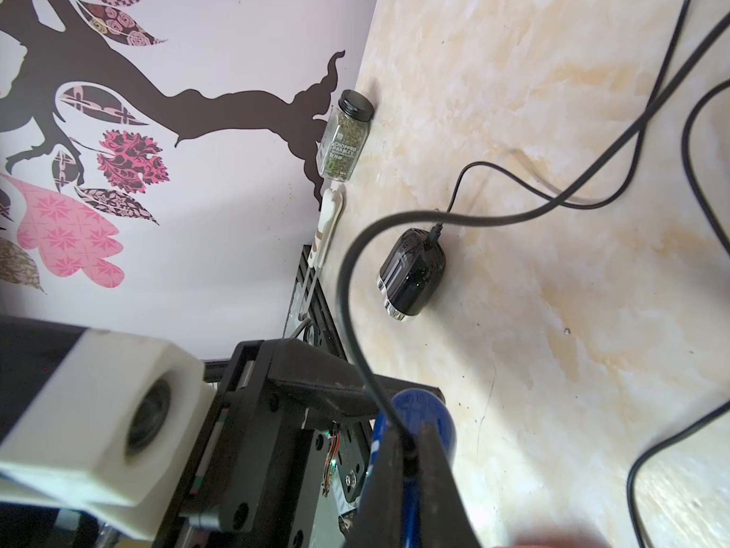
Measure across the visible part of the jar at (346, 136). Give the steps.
True size ≈ 5.2 cm
Endpoints: (325, 129), (364, 142)
Apparent size = sqrt((364 - 325)^2 + (142 - 129)^2) = 41 px
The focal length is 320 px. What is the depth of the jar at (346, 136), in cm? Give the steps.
Depth = focal length * true size / apparent size = 320 * 5.2 / 41 = 40.6 cm
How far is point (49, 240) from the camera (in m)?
0.458
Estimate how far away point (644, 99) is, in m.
0.151
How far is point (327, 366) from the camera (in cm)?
15.0
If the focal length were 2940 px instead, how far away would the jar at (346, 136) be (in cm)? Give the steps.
Depth = focal length * true size / apparent size = 2940 * 5.2 / 41 = 372.9 cm
